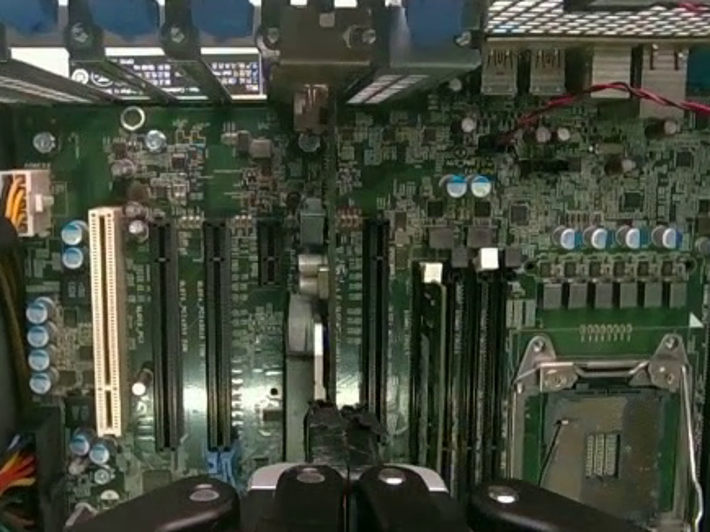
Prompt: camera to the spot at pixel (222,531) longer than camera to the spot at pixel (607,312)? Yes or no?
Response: No

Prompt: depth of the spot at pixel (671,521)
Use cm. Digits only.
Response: 28.6

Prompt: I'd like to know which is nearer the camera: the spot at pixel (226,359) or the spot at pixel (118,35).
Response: spot at pixel (118,35)

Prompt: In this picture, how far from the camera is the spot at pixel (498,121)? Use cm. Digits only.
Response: 25.0

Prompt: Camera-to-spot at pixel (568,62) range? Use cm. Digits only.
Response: 23.7

